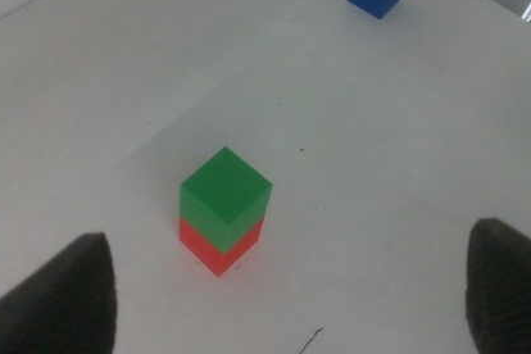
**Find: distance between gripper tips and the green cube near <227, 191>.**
About 30.3 centimetres.

